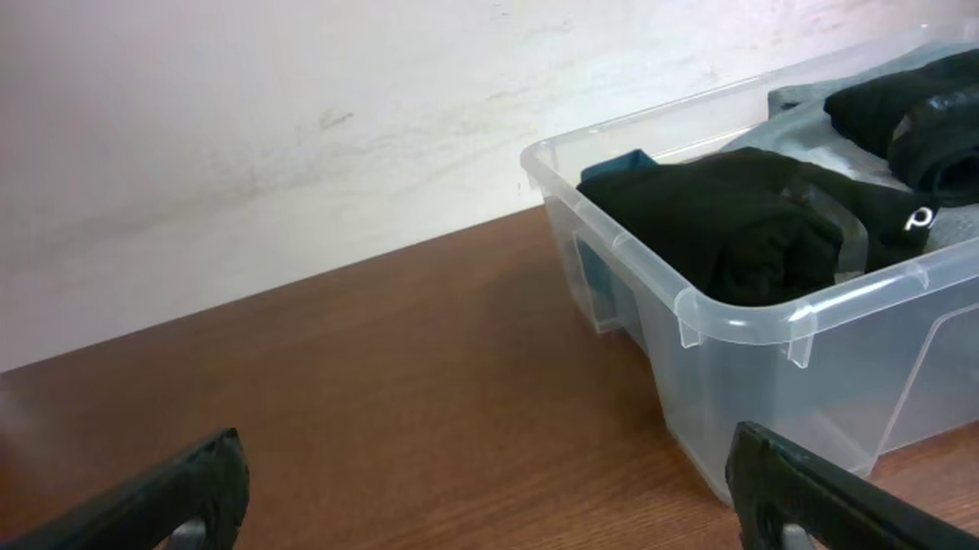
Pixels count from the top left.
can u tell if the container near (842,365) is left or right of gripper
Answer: right
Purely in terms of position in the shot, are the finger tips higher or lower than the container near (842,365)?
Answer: lower
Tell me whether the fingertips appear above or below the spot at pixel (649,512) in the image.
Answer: above
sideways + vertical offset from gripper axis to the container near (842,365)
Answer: right by 14.1 cm, down by 4.6 cm
